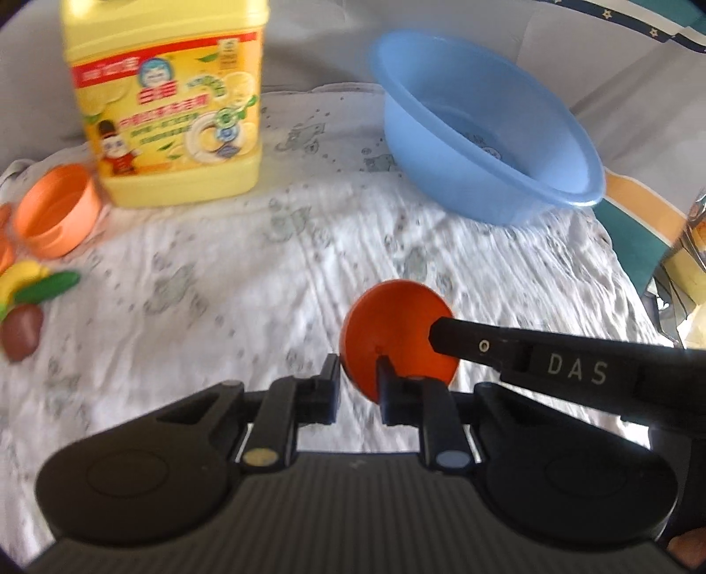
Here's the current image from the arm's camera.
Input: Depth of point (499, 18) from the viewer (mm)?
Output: 280 millimetres
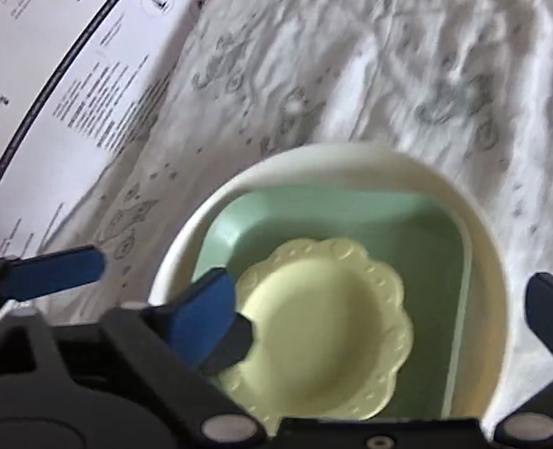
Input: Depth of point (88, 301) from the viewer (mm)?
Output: 343 millimetres
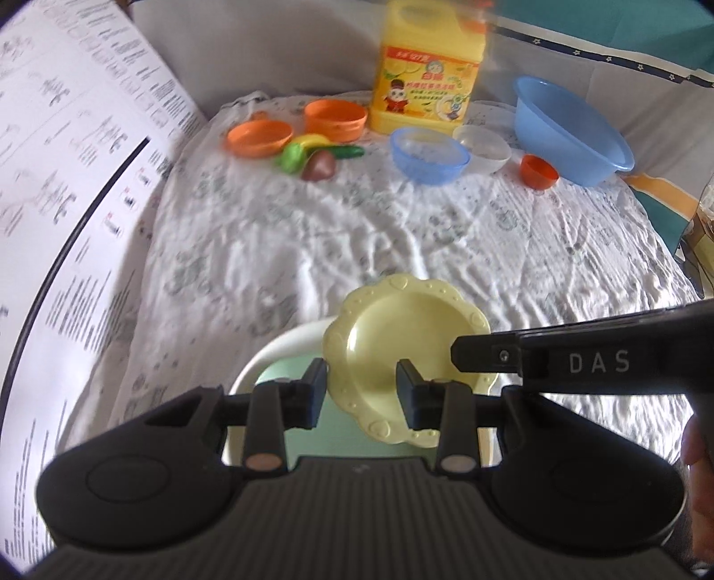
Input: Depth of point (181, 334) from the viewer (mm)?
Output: 256 millimetres
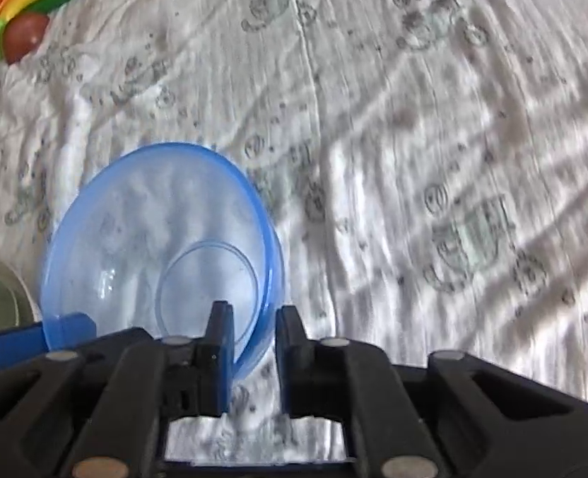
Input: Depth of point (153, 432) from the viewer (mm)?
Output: 67 millimetres
